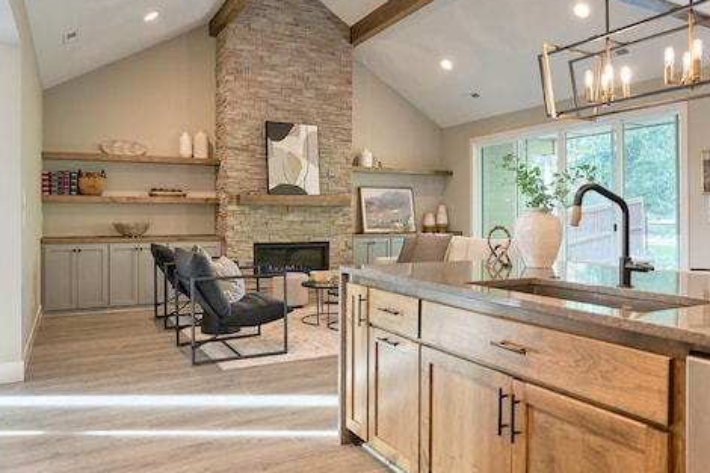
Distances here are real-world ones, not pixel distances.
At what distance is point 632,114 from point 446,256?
261 centimetres

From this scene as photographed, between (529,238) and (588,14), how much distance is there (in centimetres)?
391

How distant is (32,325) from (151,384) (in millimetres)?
1888

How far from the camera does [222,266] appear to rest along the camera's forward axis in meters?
4.93

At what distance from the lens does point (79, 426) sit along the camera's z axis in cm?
312

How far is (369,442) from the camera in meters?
2.56

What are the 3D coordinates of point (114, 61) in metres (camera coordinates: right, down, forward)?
(-2.91, -2.12, 6.82)

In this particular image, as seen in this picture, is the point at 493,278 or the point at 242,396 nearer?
the point at 493,278

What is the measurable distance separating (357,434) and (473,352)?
1.02 m

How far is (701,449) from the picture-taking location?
1244mm

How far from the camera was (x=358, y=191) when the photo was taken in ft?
27.9

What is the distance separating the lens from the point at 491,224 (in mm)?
8612

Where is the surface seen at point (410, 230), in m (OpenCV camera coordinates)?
(0.86, -0.10, 8.74)

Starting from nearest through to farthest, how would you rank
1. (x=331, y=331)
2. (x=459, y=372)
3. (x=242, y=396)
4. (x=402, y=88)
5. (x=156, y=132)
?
(x=459, y=372) < (x=242, y=396) < (x=331, y=331) < (x=156, y=132) < (x=402, y=88)

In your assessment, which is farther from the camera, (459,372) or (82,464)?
(82,464)

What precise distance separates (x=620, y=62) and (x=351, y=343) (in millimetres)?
4731

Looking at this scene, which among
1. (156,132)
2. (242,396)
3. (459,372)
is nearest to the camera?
(459,372)

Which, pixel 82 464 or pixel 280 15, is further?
pixel 280 15

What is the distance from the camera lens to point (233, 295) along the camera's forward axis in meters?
4.70

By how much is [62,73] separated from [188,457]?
16.5ft

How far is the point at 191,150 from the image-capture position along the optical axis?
725 centimetres

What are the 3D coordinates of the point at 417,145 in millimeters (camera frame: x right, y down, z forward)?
(1007, -1457, 8964)

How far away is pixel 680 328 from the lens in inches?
49.6
